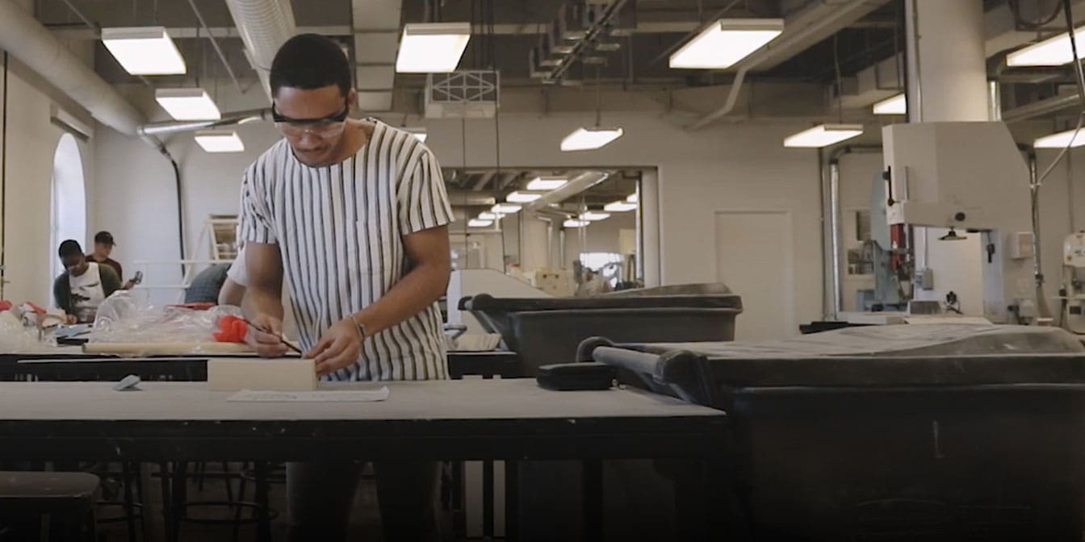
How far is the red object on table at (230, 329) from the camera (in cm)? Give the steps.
Endpoints: (215, 328), (248, 328)
Physical size ≈ 6.1 cm
Apparent size = 248 - 215 = 33 px
Focal length ≈ 930 px
Depth = focal length × physical size / apparent size = 930 × 6.1 / 33 = 171.9 cm
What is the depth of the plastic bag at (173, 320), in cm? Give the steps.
Endpoints: (97, 314), (238, 314)
Physical size ≈ 32.2 cm
Apparent size = 238 - 97 = 141 px
Depth = focal length × physical size / apparent size = 930 × 32.2 / 141 = 212.4 cm
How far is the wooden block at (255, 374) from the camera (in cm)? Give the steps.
Endpoints: (207, 375), (316, 375)
Physical size ≈ 15.0 cm
Apparent size = 316 - 207 = 109 px
Depth = focal length × physical size / apparent size = 930 × 15.0 / 109 = 128.0 cm
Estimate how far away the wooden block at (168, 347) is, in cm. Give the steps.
Endpoints: (83, 348), (249, 347)
Physical size ≈ 33.8 cm
Apparent size = √((249 - 83)² + (348 - 347)²) = 166 px
Depth = focal length × physical size / apparent size = 930 × 33.8 / 166 = 189.4 cm
